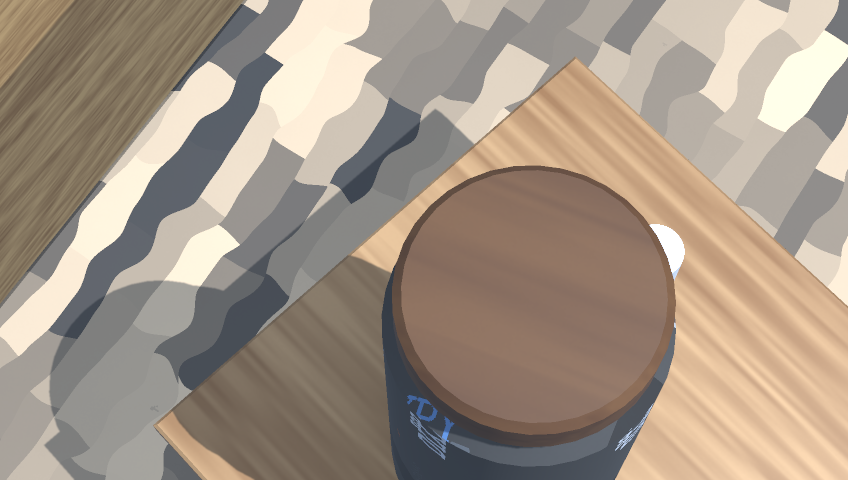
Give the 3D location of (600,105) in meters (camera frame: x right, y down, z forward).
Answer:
(0.056, -0.042, 0.511)

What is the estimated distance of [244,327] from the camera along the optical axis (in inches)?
23.66

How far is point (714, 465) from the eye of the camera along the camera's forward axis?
0.47 metres

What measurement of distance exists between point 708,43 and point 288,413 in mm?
259

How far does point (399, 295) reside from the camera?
1.128ft

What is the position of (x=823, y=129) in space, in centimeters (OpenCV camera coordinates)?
(15.5, -4.3, 62.9)

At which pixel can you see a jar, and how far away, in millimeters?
(525, 330), 341 millimeters

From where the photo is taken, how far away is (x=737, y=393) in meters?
0.48

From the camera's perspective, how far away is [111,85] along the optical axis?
151.9cm

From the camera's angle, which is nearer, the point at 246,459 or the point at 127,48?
the point at 246,459

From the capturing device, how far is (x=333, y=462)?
1.546 feet

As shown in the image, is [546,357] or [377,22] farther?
[377,22]

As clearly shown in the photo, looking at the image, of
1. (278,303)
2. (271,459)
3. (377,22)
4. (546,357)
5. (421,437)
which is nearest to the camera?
(546,357)

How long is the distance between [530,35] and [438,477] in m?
0.29

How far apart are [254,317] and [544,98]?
6.06 inches

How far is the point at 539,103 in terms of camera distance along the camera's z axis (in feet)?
1.68

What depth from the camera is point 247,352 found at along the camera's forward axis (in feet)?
1.58

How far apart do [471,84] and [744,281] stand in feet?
0.59
